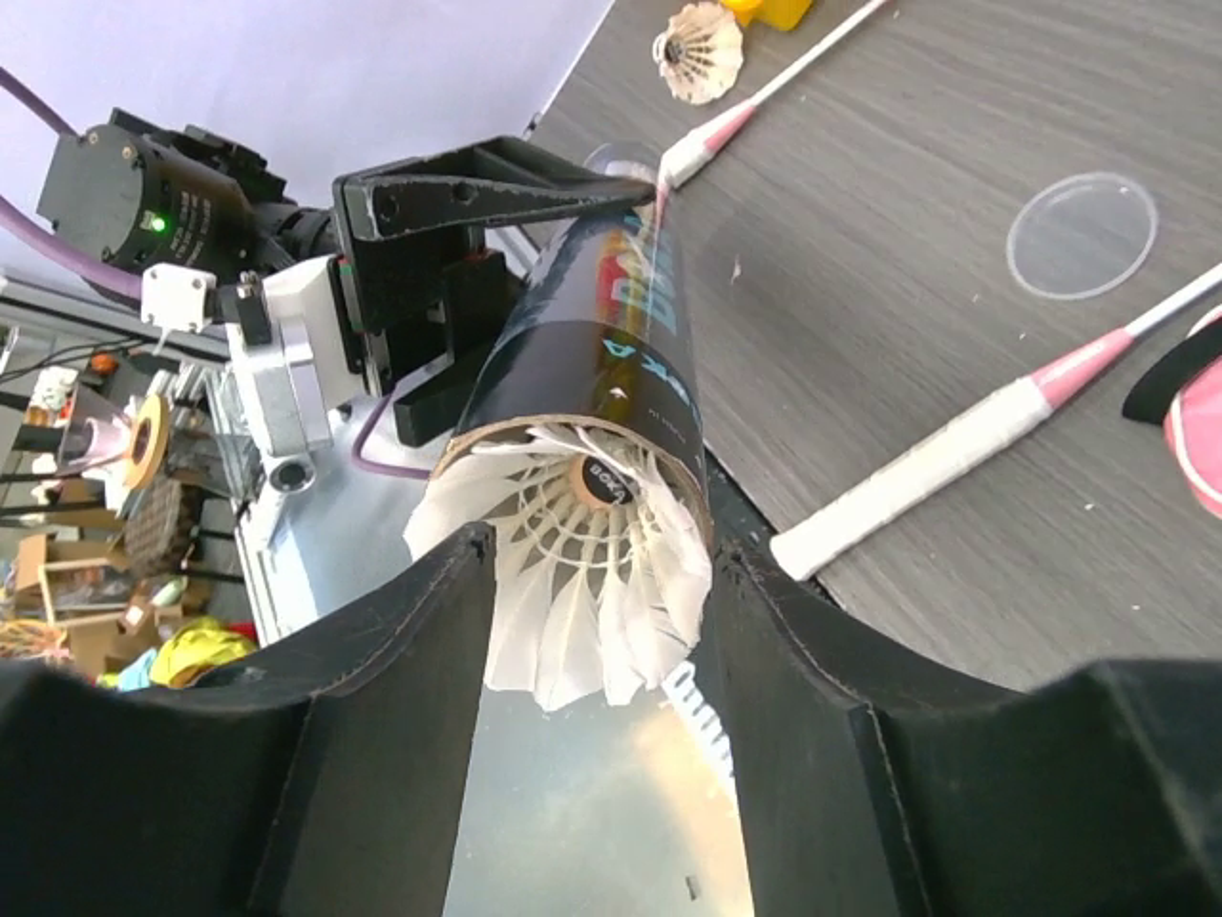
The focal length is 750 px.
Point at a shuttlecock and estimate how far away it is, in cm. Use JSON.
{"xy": [697, 52], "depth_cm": 56.0}
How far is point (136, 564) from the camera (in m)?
1.709
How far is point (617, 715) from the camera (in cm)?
52.2
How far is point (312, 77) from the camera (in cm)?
67.8
